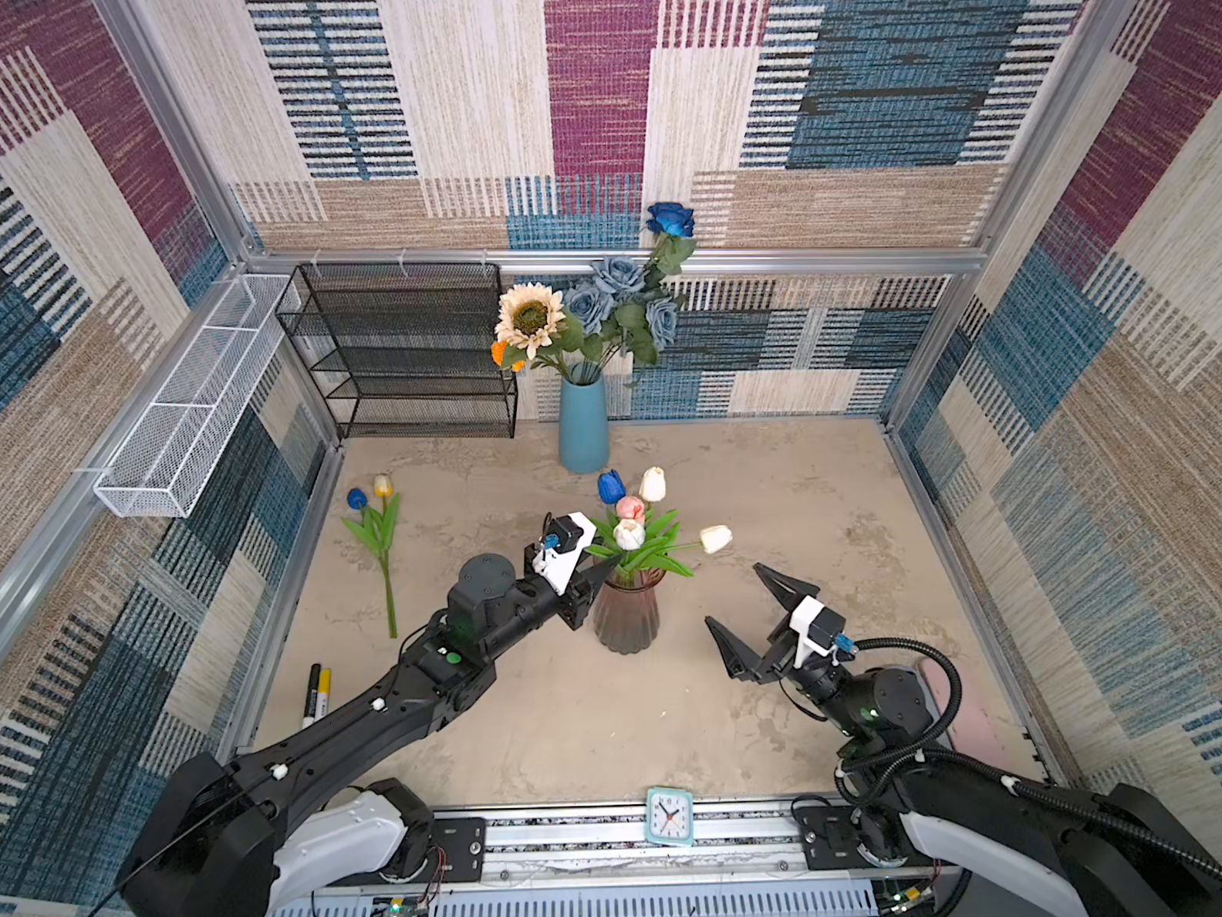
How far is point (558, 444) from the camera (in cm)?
114.3
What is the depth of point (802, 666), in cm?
67.3
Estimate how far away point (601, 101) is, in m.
0.80
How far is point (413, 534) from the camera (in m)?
1.06
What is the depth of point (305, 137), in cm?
82.5
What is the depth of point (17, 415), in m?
0.58
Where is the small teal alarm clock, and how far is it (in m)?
(669, 812), 0.756 m
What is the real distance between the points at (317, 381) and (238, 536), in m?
0.37
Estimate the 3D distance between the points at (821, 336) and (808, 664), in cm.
70.7
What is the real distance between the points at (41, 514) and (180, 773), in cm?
36.5
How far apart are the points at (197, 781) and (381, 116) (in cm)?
81.3
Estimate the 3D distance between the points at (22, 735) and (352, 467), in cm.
66.6
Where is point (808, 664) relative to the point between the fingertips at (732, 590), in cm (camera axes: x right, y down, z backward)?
7.4, 7.5, 5.2
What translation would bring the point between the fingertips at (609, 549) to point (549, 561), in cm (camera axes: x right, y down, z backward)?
-6.9, 0.0, 11.5
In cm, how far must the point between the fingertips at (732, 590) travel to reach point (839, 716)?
18.1
